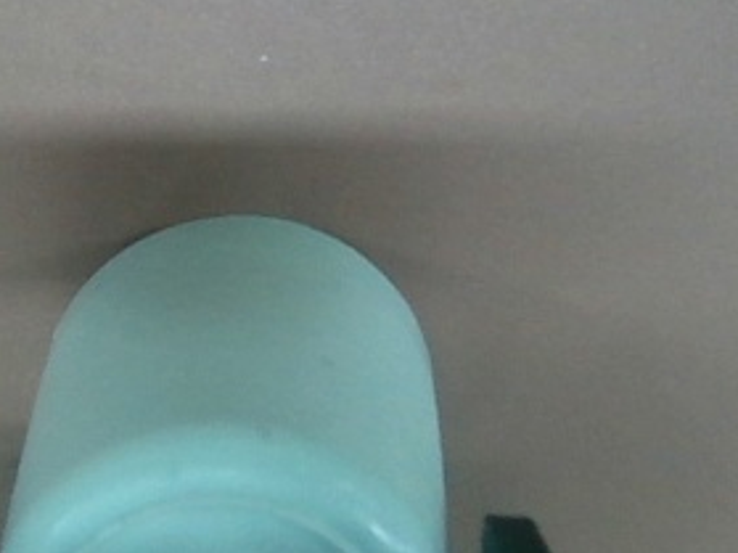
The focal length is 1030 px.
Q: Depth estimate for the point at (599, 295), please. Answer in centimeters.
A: Maybe 20.5 centimeters.
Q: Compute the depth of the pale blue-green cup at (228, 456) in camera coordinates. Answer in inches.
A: 4.7 inches.
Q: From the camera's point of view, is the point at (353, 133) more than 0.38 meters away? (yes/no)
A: no
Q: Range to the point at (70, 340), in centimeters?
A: Depth: 16.9 centimeters.
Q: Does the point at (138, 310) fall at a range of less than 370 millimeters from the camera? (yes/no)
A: yes
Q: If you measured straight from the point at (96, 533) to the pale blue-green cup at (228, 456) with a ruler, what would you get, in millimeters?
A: Around 18 millimeters.
